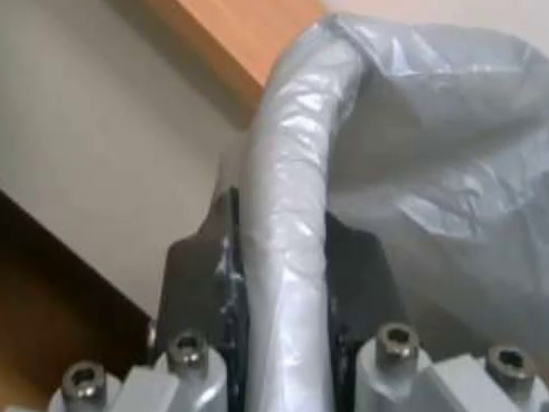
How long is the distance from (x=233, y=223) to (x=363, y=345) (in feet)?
0.14

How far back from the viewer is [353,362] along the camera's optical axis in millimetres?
105

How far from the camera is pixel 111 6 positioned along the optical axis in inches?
12.26

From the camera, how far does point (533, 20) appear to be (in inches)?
25.81

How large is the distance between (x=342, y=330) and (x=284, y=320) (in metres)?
0.01

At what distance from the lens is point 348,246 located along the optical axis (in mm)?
128

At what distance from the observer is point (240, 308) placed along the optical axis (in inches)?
4.59

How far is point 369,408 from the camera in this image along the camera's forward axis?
99 millimetres

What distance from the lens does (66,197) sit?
36.3 cm

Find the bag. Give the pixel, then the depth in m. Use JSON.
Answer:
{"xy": [286, 224], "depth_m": 0.124}

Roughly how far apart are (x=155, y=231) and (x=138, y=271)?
0.03 metres

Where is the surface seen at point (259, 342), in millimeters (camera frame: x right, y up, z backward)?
(-3, -21, -112)

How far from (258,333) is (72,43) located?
258 mm

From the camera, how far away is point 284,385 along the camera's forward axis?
0.11 metres

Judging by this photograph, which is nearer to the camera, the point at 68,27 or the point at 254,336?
the point at 254,336

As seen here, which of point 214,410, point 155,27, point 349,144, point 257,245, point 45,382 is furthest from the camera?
point 45,382

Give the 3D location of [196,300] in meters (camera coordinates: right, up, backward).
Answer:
(-0.016, -0.015, -0.113)

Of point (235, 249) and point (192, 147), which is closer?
point (235, 249)
